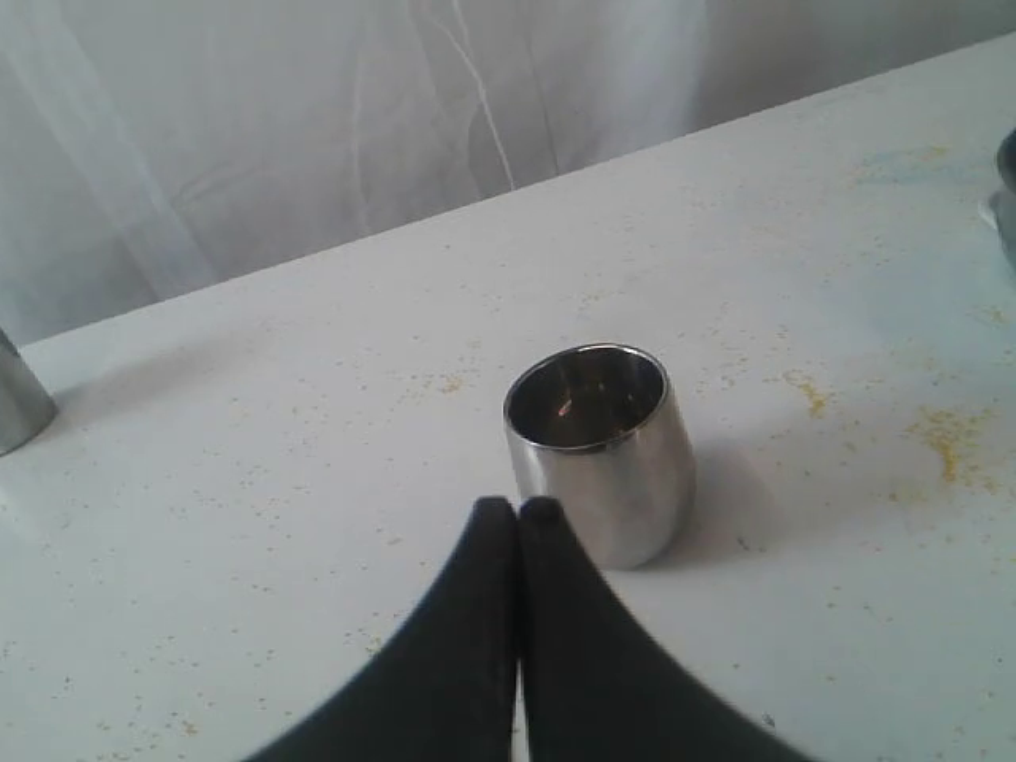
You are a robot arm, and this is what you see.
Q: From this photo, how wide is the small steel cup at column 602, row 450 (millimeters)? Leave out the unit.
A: 72
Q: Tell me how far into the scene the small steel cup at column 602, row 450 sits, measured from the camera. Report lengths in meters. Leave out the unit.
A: 0.286
